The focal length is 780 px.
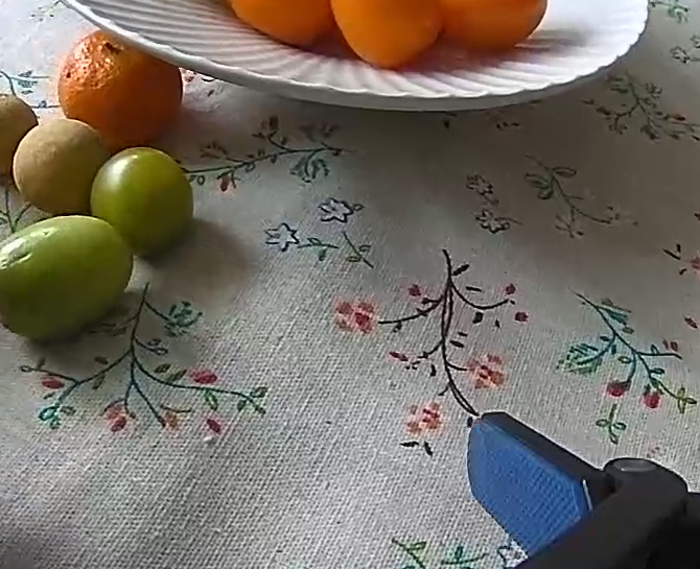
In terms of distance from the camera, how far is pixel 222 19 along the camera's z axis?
0.244m

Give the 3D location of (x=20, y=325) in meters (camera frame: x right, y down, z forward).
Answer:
(-0.074, 0.010, 0.165)

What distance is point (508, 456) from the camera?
0.389 ft

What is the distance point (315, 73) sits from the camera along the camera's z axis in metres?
0.210

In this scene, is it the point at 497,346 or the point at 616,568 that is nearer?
the point at 616,568

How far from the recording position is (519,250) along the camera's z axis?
0.715 feet

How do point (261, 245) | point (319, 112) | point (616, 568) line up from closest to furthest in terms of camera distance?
point (616, 568) → point (261, 245) → point (319, 112)

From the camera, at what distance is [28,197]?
19.1 centimetres

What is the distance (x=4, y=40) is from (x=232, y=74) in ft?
0.409

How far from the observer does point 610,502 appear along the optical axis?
8.6cm

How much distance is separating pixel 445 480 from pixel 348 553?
28 millimetres

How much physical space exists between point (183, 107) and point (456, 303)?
0.106 m

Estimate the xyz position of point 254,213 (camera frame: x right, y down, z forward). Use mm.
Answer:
(-26, -19, 209)

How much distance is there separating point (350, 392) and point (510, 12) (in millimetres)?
124

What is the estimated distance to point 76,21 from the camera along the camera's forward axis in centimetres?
25.5

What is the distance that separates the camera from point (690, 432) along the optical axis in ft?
0.612

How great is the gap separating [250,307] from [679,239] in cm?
13.8

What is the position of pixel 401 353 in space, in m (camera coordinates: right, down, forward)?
(0.013, 0.017, 0.191)

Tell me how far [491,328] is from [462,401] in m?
0.025

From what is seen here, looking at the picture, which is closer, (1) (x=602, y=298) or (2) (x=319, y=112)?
(1) (x=602, y=298)

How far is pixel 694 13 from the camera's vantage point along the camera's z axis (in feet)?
1.076

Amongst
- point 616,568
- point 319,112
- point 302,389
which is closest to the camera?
point 616,568

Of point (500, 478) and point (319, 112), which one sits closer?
point (500, 478)
